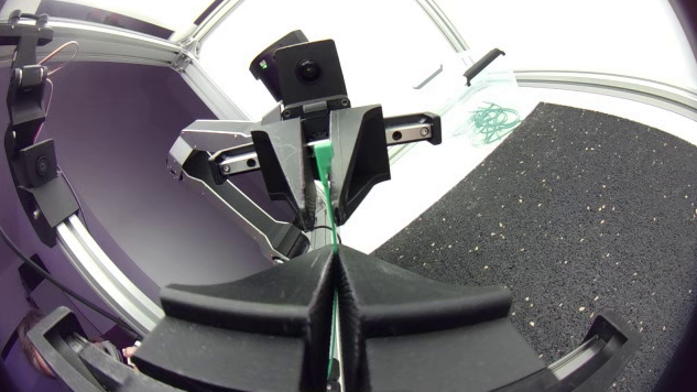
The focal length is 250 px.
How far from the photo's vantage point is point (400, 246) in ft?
1.489

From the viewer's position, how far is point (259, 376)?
0.032m

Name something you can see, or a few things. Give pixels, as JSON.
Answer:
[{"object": "transparent bin", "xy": [488, 91]}]

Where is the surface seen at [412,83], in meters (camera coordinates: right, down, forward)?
(0.214, -0.370, 0.750)

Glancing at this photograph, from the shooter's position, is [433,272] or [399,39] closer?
[433,272]

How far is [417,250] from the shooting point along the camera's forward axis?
1.356 ft

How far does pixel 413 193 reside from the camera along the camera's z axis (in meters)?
0.580

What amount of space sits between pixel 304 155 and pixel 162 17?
0.761 m

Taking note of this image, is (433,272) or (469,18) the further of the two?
(469,18)

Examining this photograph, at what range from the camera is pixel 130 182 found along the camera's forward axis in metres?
1.113

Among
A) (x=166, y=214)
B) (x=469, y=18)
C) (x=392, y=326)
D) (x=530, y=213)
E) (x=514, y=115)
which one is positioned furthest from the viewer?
(x=166, y=214)

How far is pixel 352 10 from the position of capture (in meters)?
0.640

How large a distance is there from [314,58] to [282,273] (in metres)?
0.146

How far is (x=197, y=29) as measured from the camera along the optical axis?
22.51 inches

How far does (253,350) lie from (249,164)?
14.5cm

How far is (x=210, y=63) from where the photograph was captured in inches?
25.90

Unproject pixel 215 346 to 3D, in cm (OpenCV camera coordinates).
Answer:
(-2.3, 2.6, 3.3)

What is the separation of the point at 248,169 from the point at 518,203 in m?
0.360
